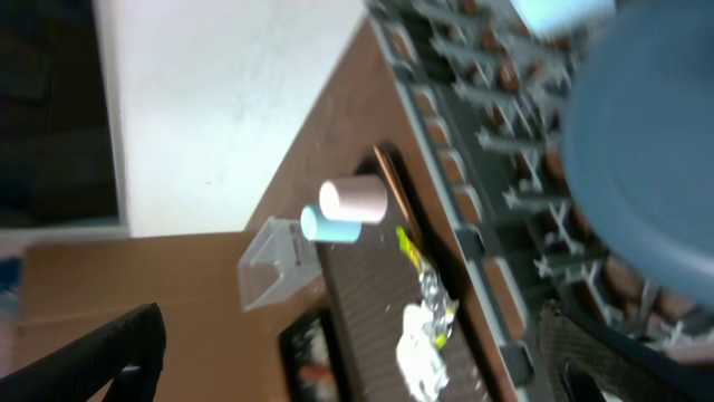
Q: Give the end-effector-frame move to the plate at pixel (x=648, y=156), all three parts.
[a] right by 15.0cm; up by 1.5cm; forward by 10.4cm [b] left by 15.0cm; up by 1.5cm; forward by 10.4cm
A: [a] right by 15.0cm; up by 1.5cm; forward by 10.4cm
